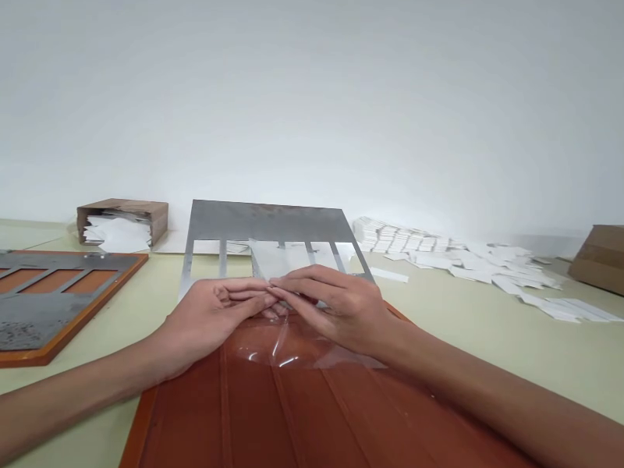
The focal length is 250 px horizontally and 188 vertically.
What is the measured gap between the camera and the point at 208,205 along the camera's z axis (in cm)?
39.1

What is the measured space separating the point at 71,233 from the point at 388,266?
71.3 centimetres

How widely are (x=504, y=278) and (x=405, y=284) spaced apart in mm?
257

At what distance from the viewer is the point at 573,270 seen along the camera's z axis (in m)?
0.69

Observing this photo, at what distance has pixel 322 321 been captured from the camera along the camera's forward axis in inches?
9.05

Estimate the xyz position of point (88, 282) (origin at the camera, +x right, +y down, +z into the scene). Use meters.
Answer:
(-0.313, 0.091, 0.324)

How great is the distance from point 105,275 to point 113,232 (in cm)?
18.6

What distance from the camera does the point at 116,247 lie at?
17.91 inches

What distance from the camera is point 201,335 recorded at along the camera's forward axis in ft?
0.65

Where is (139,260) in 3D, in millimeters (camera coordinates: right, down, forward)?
(-309, 62, 419)

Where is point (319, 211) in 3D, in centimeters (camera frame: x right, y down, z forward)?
(1.2, -5.8, 47.4)

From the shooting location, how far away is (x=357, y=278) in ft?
0.74

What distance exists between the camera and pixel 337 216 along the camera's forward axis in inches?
19.05

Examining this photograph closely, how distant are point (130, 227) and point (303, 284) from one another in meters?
0.49

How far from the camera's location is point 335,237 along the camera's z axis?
447mm

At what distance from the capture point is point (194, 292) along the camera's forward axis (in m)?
0.23
